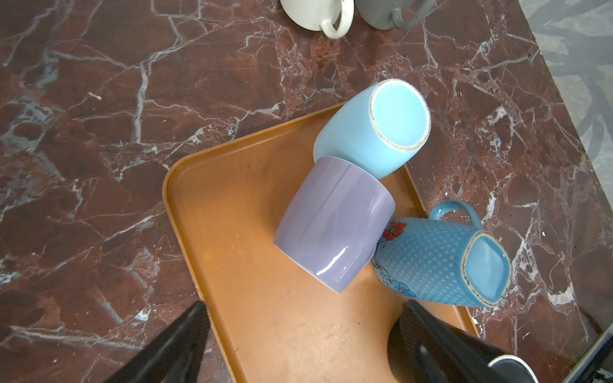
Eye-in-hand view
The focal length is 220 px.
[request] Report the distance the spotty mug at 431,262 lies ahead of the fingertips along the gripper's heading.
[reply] approx. 7.7 centimeters
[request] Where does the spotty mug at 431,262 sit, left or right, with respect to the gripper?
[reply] right
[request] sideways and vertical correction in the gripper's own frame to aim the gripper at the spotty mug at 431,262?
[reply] right 11.0 centimeters, down 4.6 centimeters
